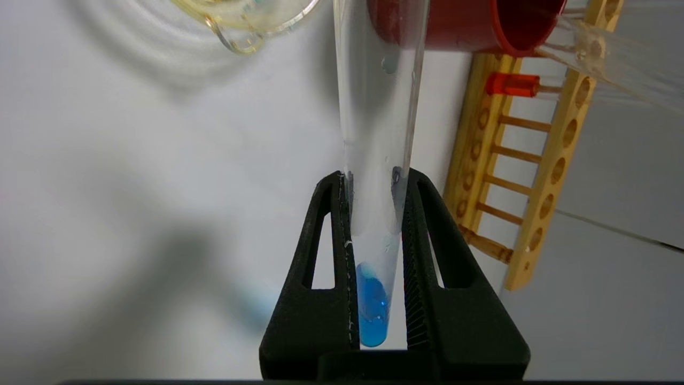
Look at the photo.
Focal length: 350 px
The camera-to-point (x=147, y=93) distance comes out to 15.3 centimeters.
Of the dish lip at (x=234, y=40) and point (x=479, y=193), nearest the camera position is the dish lip at (x=234, y=40).
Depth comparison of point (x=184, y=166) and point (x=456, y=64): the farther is point (x=456, y=64).
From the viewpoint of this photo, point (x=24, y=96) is 12.8 centimeters away.
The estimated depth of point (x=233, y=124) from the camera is 18.3 centimeters.
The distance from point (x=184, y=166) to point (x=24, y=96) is 6.4 centimeters.
